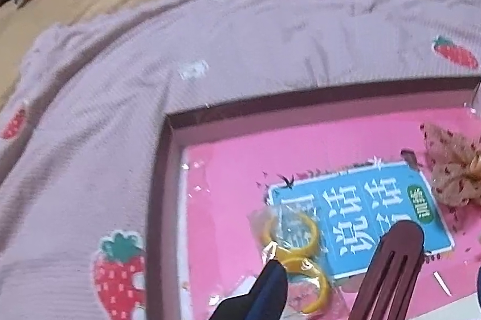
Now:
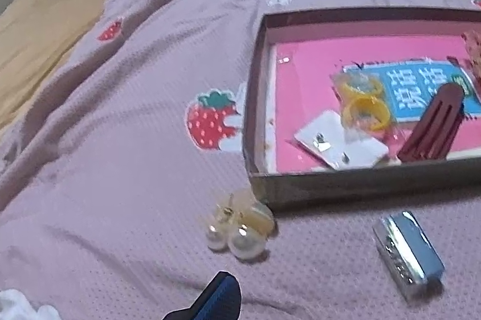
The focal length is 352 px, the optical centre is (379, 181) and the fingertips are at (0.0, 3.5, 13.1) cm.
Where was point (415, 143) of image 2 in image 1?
out of view
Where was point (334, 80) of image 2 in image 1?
[254, 225]
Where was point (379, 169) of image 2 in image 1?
out of view
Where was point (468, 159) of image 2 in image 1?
out of view
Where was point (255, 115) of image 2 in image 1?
[160, 281]
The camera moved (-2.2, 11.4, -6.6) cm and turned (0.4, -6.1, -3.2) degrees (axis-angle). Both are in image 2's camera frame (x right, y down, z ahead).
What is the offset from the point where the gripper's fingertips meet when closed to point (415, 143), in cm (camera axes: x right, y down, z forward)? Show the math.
Same point in image 1: out of view, so can't triangulate
Depth by eye: about 26.3 cm
Right of the camera = (x - centre x) * depth / focal length = (415 - 379) * 26.3 / 352 = 2.7 cm
Down from the camera = (y - centre y) * depth / focal length = (143 - 181) * 26.3 / 352 = -2.8 cm
From the fingertips = (right, down, depth) - fingertips = (2.7, -2.8, 26.3) - (0.0, 3.5, 13.1) = (2.7, -6.3, 13.2) cm
Between the fingers? no
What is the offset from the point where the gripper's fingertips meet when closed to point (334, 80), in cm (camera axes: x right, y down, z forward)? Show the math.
Same point in image 1: (254, 225)
Lens distortion: small
With the camera's turn undone = (254, 225) rotated by (-0.4, 6.1, 3.2) degrees = (292, 220)
Parallax in y = 220 - 80 = 140 px
Pixels from centre = 220 - 181 = 39 px
Depth = (focal length * move down - pixels from centre * move ahead) / parallax = (352 * 11.4 - 39 * (-6.6)) / 140 = (4012.8 - (-257.4)) / 140 = 4270.2 / 140 = 30.5 cm
Right of the camera: about -4.1 cm
Down from the camera: about -9.1 cm
From the fingertips = (right, down, depth) - fingertips = (-4.1, -9.1, 30.5) - (0.0, 3.5, 13.1) = (-4.1, -12.6, 17.4) cm
Between the fingers? no
